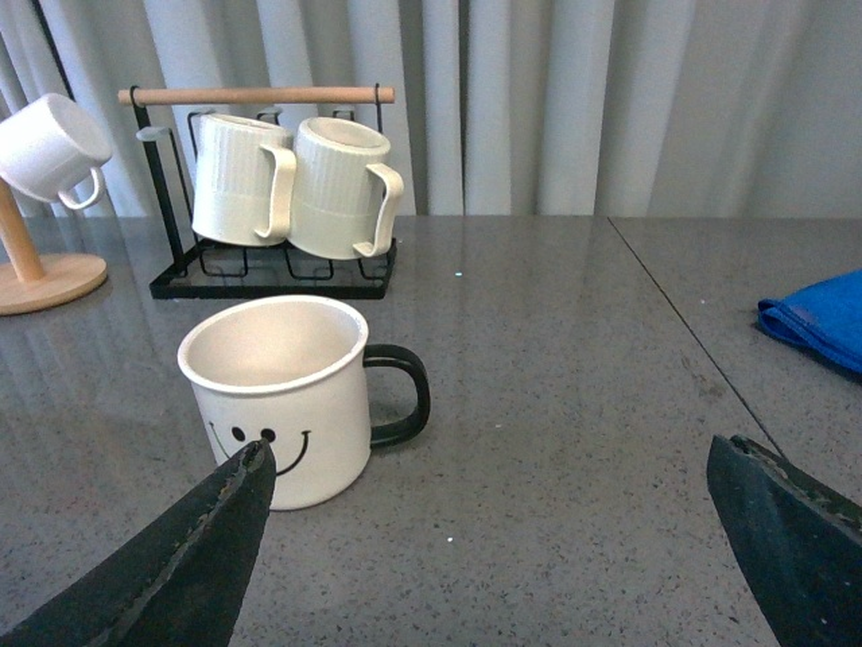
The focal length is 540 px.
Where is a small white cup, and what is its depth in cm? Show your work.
Position in the image: (55, 147)
Opposite edges: (43, 201), (64, 97)
Span in the image = sqrt((64 - 43)^2 + (201 - 97)^2) = 106 px
Actual span: about 9.4 cm
Distance from the camera = focal length * actual span / span in the image = 540 * 9.4 / 106 = 47.9 cm
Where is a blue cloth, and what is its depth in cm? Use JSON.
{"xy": [818, 317], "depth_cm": 41.4}
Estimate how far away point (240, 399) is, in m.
0.244
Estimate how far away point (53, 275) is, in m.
0.536
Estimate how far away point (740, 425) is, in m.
0.350
